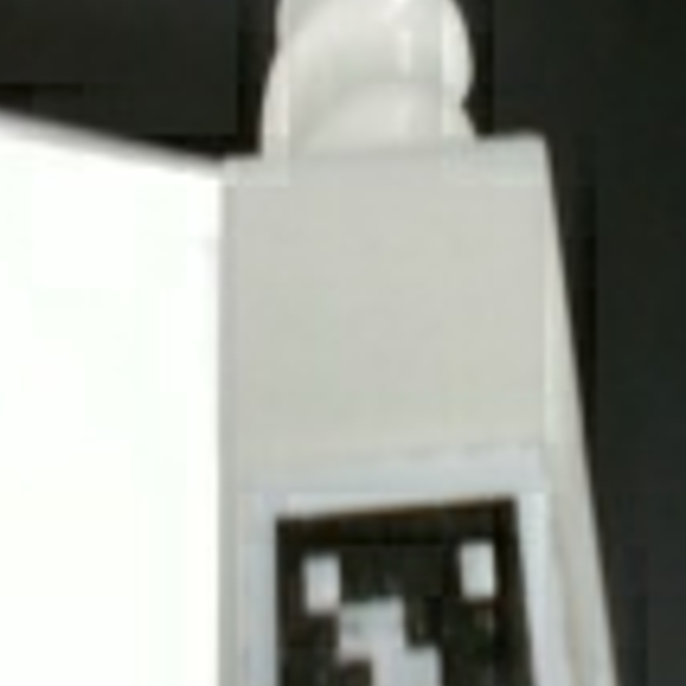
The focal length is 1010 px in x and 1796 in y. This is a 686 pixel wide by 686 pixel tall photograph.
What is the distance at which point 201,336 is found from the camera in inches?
8.78

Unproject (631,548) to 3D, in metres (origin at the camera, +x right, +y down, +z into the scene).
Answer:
(0.069, 0.028, 0.242)

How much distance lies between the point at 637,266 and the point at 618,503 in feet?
0.105

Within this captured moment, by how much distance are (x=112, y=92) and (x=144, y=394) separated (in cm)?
3.8

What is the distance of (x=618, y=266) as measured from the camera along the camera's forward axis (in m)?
0.240

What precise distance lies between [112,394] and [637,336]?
0.122 meters

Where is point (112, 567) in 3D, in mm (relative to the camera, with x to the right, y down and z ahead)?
(-51, 28, 222)

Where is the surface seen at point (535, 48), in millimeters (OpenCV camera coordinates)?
(45, -39, 236)

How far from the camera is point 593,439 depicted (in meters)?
0.239

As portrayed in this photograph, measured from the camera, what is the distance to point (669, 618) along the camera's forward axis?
244mm

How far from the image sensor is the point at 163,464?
22.3 cm

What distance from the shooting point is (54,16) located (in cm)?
22.0

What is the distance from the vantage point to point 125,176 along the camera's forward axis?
0.203m

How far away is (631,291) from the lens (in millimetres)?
240

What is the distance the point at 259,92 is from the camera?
0.227 m

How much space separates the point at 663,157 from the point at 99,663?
0.146m

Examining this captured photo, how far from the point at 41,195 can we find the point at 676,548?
154 millimetres
